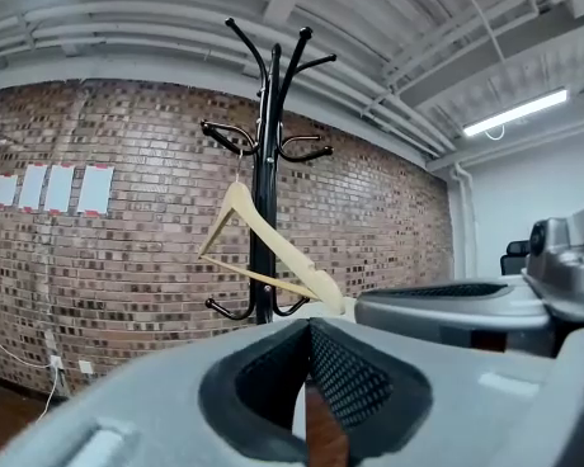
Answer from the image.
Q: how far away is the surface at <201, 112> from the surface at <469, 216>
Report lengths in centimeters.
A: The distance is about 365.6 cm.
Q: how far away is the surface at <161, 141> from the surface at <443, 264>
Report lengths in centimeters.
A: The distance is about 376.2 cm.
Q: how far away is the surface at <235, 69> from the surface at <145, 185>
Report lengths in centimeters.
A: The distance is about 125.0 cm.
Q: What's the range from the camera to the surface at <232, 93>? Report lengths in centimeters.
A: The camera is 133.4 cm from the surface at <232, 93>.
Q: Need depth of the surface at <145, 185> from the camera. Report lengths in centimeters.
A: Somewhere near 104.5 cm.
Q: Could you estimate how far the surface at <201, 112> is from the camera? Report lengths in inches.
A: The depth is 47.9 in.
